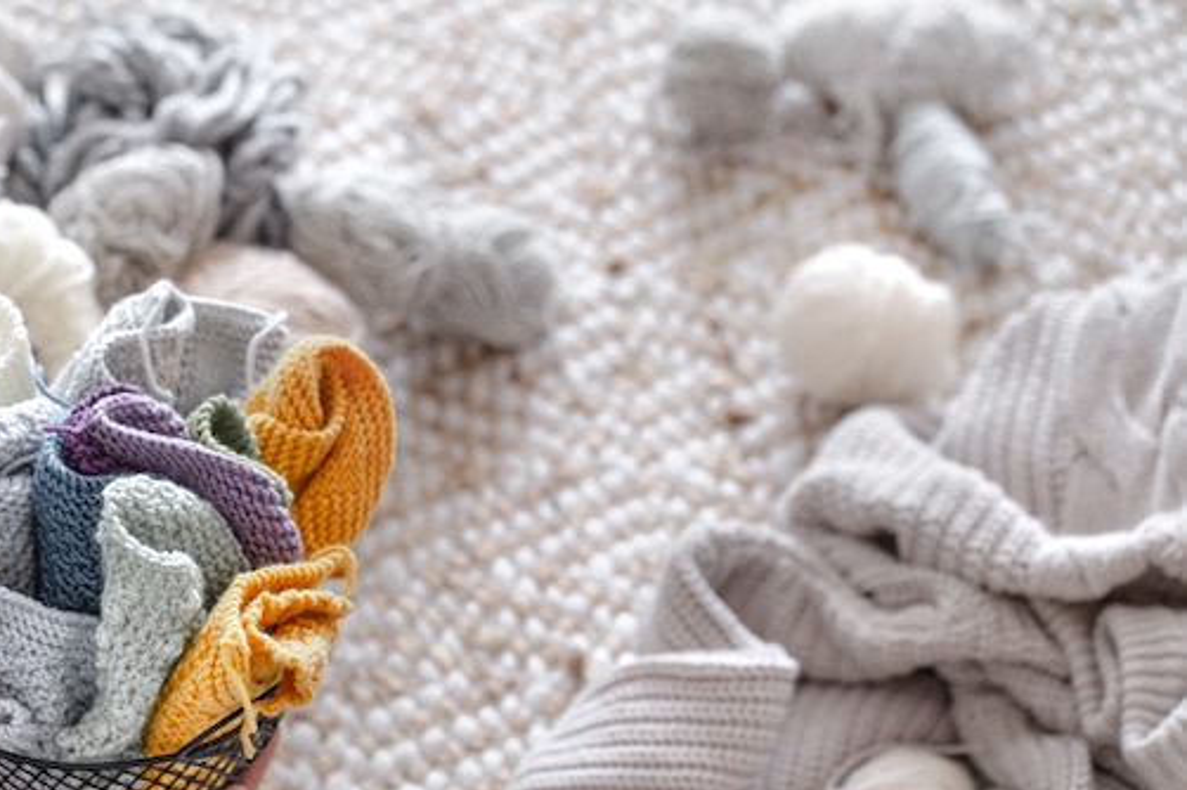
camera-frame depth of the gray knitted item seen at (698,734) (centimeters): 127.6
